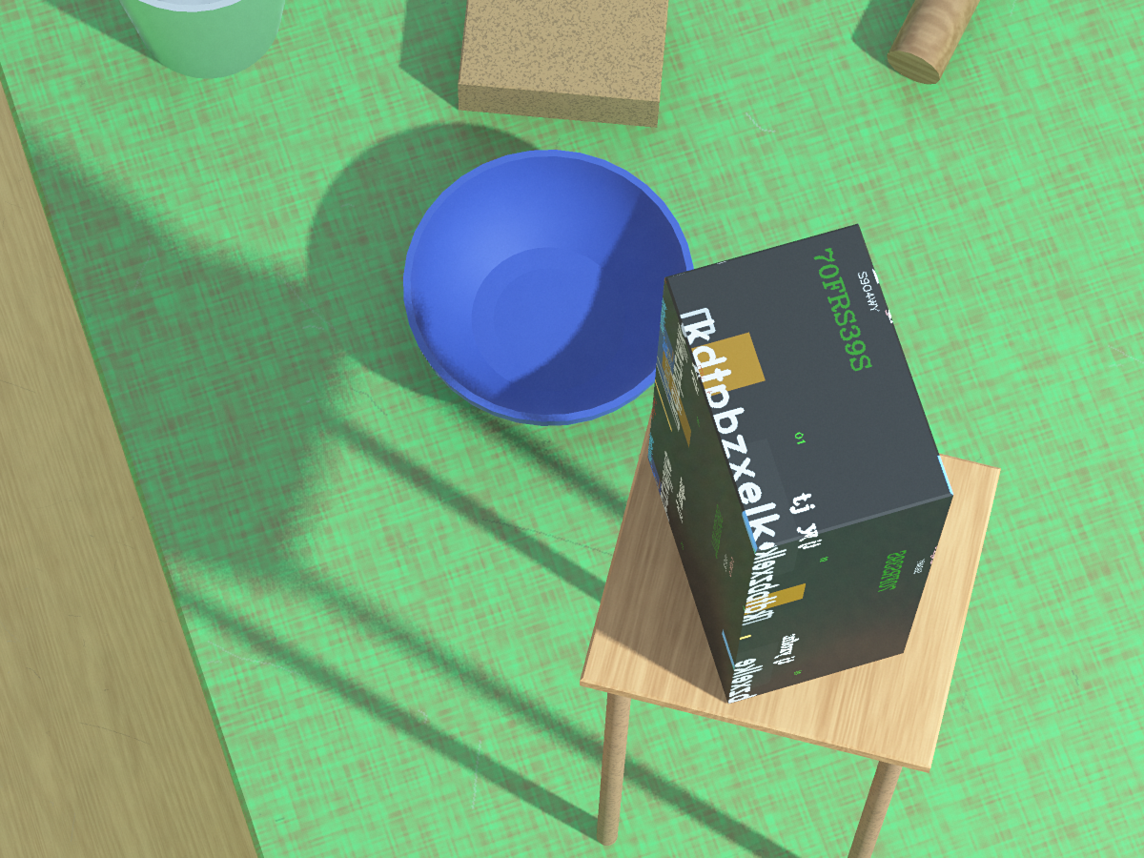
| the bowl at [543, 286] distance from lens (cm) | 174 |
| the box at [794, 461] distance from viewpoint (cm) | 126 |
| distance from camera to the surface at [536, 267] (cm) | 174 |
| the surface at [532, 343] observed depth (cm) | 173 |
| farther one between the surface at [864, 387] and the surface at [985, 823] | surface at [985, 823] |
| the surface at [198, 590] observed depth (cm) | 170 |
| Euclidean the bowl at [543, 286]–the box at [794, 461] (cm) | 49 |
| the surface at [357, 619] distance from lens (cm) | 169 |
